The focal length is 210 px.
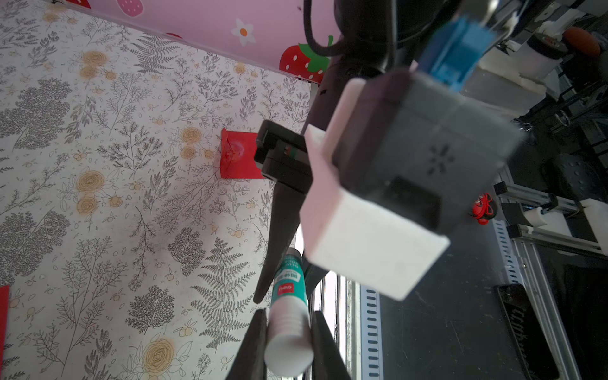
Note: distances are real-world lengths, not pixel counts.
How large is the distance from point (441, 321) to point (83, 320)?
0.59 meters

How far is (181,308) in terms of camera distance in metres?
0.33

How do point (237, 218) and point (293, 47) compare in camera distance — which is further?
point (293, 47)

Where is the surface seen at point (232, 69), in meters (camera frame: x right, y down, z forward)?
(-0.161, -0.300, 0.535)

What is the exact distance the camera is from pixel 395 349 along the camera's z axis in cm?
37.1

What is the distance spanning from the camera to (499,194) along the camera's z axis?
22.62 inches

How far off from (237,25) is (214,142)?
0.31 meters

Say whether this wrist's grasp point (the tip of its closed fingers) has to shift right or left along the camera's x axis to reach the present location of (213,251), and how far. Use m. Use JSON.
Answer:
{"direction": "left", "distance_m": 0.144}

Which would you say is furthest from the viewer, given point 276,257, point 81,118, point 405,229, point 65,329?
point 81,118

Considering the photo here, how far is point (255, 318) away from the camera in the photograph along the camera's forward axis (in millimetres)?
81

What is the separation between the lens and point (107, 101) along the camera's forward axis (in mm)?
427

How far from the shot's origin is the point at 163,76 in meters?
0.48

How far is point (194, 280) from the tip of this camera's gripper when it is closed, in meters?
0.31

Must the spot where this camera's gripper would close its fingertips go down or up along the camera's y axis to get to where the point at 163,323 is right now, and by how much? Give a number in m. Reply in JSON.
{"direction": "down", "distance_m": 0.125}

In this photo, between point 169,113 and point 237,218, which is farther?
point 169,113

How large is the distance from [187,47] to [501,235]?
2.935ft

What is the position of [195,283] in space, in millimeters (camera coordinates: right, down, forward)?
(-164, 131, 344)

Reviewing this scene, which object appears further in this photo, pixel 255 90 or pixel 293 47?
pixel 293 47

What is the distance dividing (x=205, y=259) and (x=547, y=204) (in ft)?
2.82

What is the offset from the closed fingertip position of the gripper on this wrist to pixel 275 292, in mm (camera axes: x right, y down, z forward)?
(-10, -6, 11)

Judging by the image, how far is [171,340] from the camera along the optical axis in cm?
31.1

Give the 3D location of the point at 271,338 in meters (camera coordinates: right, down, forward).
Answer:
(-0.009, 0.046, 0.073)

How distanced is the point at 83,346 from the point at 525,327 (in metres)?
0.78

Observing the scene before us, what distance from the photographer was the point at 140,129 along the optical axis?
420mm

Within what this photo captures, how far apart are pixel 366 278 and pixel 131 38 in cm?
70.4

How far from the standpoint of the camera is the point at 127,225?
354 millimetres

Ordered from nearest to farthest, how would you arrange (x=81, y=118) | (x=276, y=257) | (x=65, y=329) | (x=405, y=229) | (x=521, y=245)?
(x=405, y=229) < (x=276, y=257) < (x=65, y=329) < (x=81, y=118) < (x=521, y=245)
